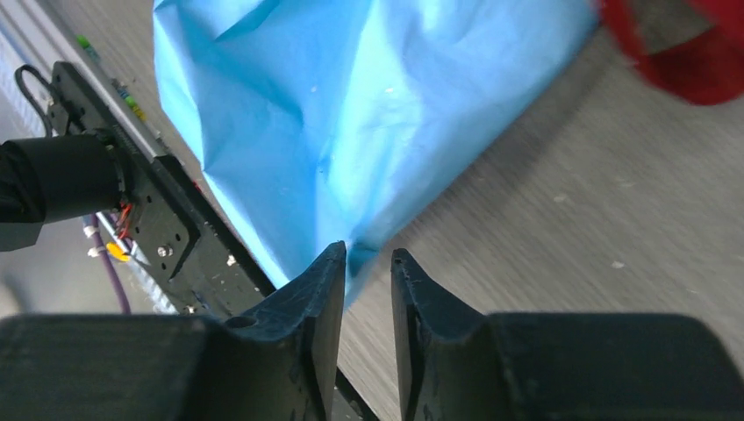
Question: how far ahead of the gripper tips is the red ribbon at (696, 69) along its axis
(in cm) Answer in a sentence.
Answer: Moving straight along its axis, the tool tip reaches the level of the red ribbon at (696, 69) after 2.8 cm.

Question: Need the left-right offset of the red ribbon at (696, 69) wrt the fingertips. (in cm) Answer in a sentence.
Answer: For the fingers to line up with the red ribbon at (696, 69), the hand should shift 10.4 cm right.

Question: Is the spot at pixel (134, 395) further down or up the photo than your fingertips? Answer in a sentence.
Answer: The spot at pixel (134, 395) is further down in the photo.

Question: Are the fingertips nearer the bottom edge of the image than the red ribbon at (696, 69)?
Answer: Yes.

